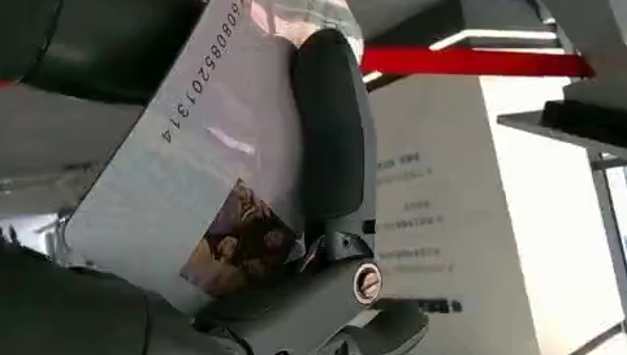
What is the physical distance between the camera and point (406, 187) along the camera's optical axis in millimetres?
3599

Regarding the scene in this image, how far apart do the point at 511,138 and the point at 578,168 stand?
72.9cm

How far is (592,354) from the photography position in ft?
10.810

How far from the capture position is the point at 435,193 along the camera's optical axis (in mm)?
3426

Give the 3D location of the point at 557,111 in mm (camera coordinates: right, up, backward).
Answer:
(515, 140, -1173)

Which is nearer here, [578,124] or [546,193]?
[578,124]

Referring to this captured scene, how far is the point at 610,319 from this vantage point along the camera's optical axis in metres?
3.517

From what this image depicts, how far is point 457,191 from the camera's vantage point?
10.823 ft

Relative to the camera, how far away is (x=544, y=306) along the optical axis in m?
3.101

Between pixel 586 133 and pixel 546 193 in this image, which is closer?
pixel 586 133

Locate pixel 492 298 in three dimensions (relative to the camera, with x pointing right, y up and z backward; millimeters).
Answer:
(1027, -694, -3209)

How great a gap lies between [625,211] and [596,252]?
394 mm

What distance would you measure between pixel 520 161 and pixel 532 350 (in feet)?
3.431

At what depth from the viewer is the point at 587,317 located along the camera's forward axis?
3.351 meters

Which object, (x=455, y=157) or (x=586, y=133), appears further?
(x=455, y=157)

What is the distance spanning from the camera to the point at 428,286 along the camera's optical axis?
11.710ft

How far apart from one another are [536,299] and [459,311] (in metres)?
0.488
